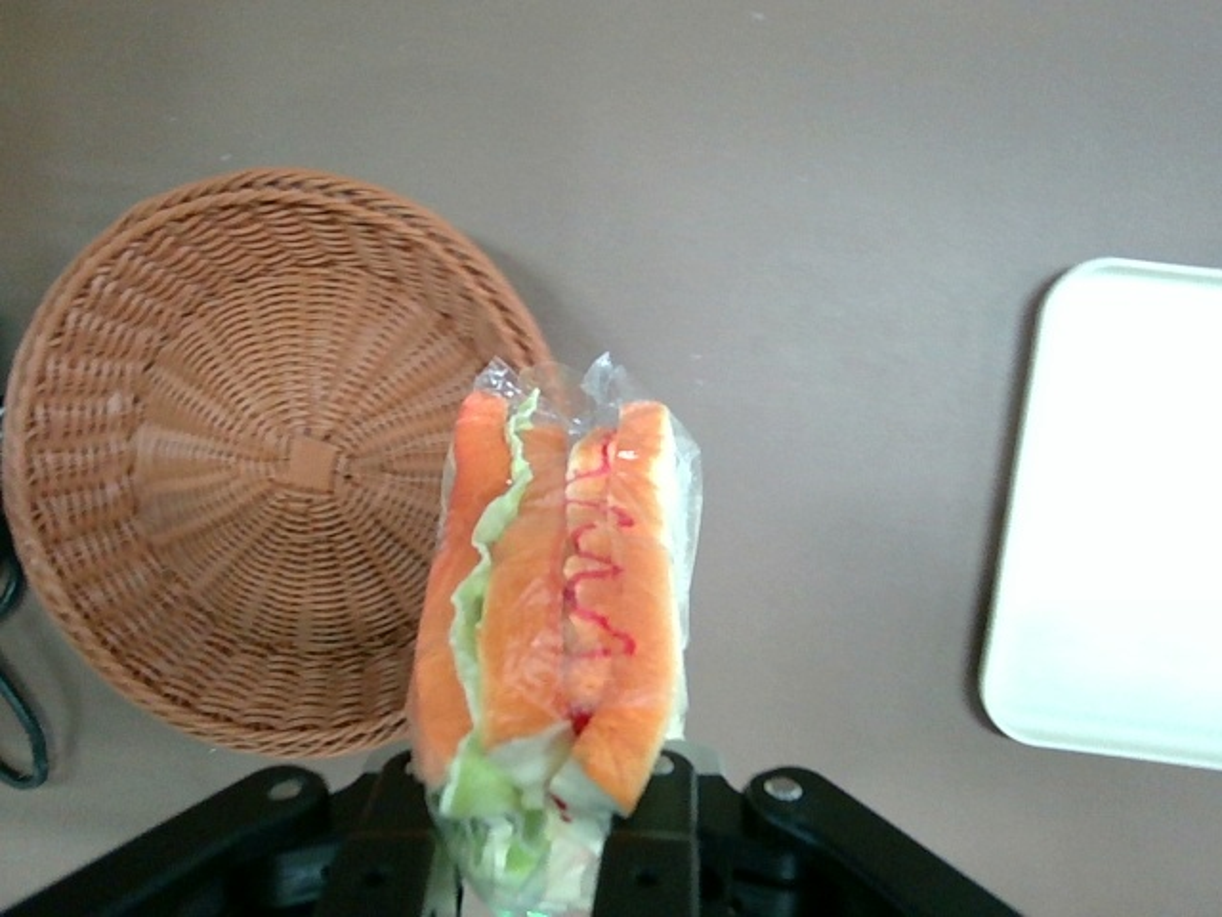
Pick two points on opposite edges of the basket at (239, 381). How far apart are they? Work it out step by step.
Real size: about 28.4 cm
Edge pixels: (147, 707), (350, 179)
Size in the image = sqrt((350 - 147)^2 + (707 - 179)^2) = 566 px
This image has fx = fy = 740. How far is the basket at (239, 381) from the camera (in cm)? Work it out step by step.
Depth = focal length * real size / size in the image = 740 * 28.4 / 566 = 37.1 cm
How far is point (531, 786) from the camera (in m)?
0.106
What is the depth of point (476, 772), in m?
0.105
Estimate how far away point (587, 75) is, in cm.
39.7
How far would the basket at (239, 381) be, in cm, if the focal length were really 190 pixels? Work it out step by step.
Depth = focal length * real size / size in the image = 190 * 28.4 / 566 = 9.5 cm
